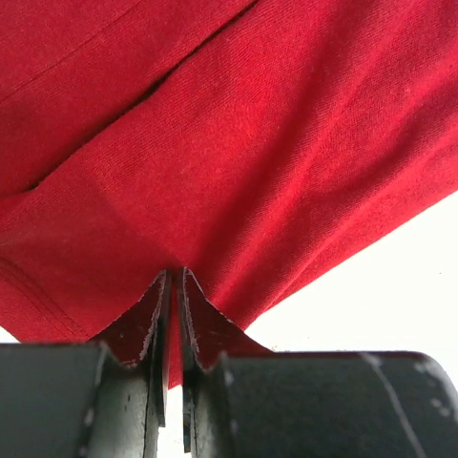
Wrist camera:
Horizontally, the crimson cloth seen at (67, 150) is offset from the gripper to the left.
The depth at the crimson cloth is 11.9 centimetres.
